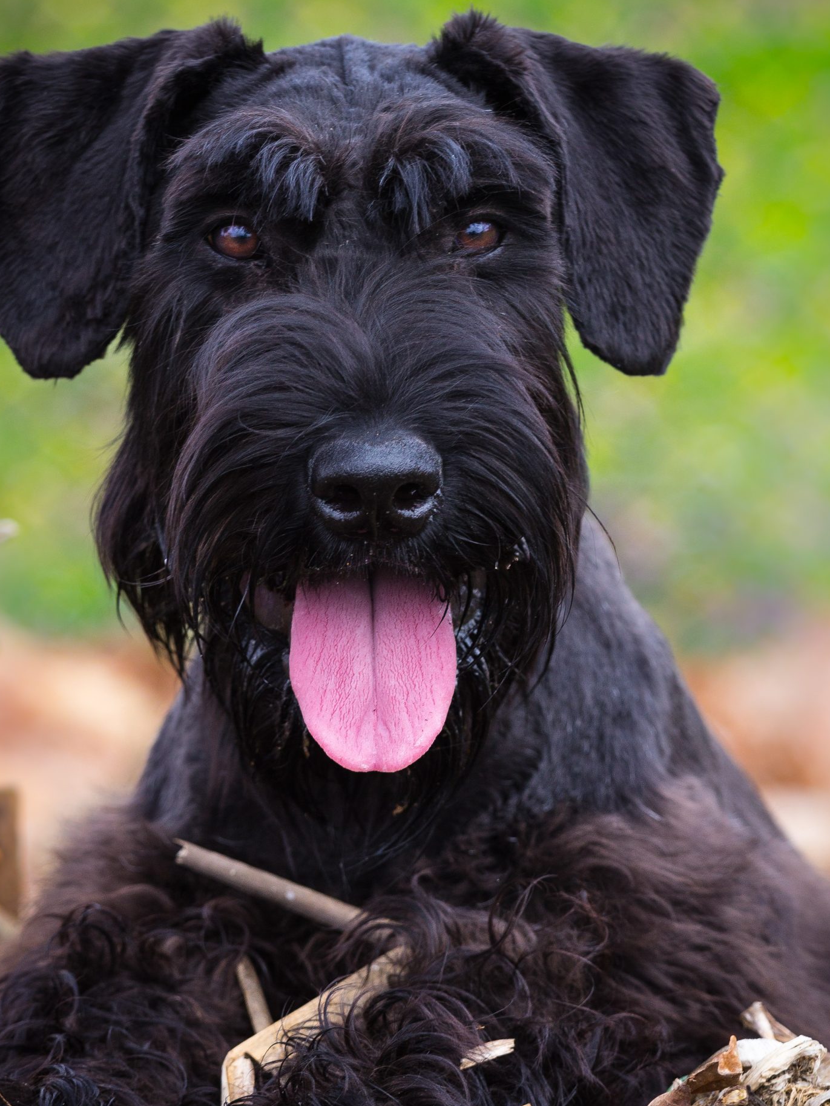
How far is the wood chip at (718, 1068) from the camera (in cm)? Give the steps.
Opposite edges: (689, 1087), (737, 1043)
Actual span ≈ 9.8 cm
Span in the image = sqrt((737 - 689)^2 + (1087 - 1043)^2) = 65 px
Focal length ≈ 1490 px
Depth = focal length * actual span / span in the image = 1490 * 9.8 / 65 = 224.6 cm
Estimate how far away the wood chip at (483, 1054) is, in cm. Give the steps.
Opposite edges: (460, 1061), (515, 1042)
Actual span ≈ 9.4 cm
Span in the image = sqrt((515 - 460)^2 + (1061 - 1042)^2) = 58 px
Depth = focal length * actual span / span in the image = 1490 * 9.4 / 58 = 241.5 cm
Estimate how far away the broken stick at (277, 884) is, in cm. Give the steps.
Opposite edges: (177, 851), (353, 921)
Actual span ≈ 37.2 cm
Span in the image = sqrt((353 - 177)^2 + (921 - 851)^2) = 189 px
Depth = focal length * actual span / span in the image = 1490 * 37.2 / 189 = 293.3 cm
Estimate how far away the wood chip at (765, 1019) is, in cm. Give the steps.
Opposite edges: (749, 1007), (786, 1042)
Actual span ≈ 9.0 cm
Span in the image = sqrt((786 - 749)^2 + (1042 - 1007)^2) = 51 px
Depth = focal length * actual span / span in the image = 1490 * 9.0 / 51 = 262.9 cm
